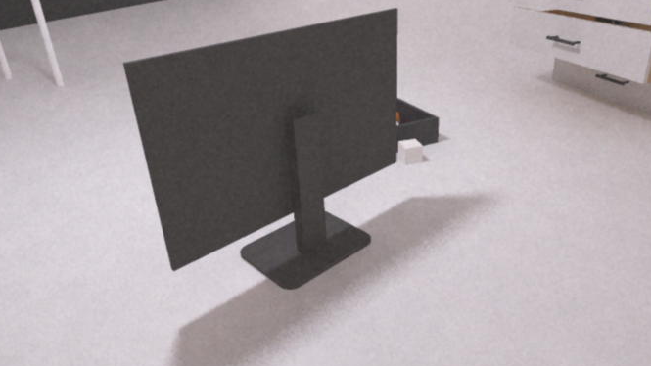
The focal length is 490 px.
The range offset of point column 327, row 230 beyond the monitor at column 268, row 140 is 18.4 centimetres.
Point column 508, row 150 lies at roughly 131.7 centimetres from the camera.
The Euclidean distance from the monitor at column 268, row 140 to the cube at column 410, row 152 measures 54.1 centimetres.
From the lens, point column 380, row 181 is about 119.8 centimetres away.
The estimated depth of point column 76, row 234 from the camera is 106.2 centimetres.
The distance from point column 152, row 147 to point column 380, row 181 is 63.9 centimetres.
